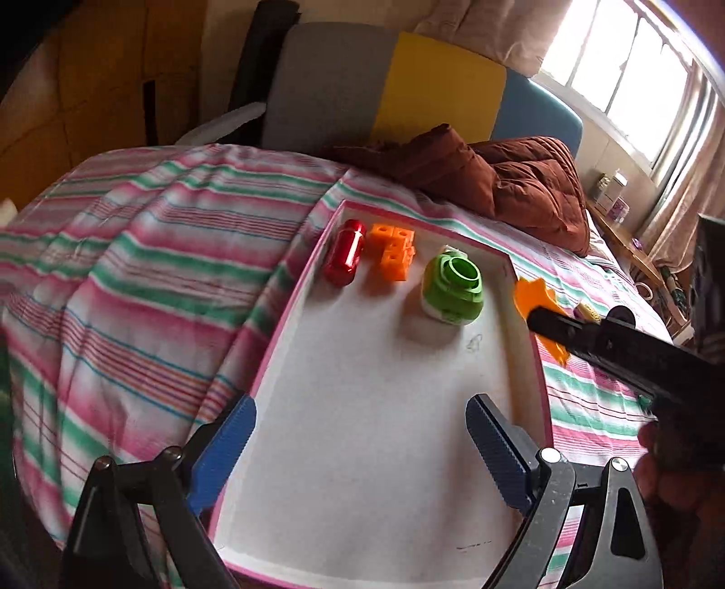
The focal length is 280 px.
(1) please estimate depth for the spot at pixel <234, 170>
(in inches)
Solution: 12.9 inches
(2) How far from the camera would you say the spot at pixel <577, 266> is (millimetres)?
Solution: 399 millimetres
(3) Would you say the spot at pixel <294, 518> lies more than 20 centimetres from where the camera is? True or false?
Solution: false
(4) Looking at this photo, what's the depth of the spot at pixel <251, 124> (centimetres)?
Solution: 75.3 centimetres
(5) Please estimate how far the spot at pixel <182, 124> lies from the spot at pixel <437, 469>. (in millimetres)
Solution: 1440 millimetres
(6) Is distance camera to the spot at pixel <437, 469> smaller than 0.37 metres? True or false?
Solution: true
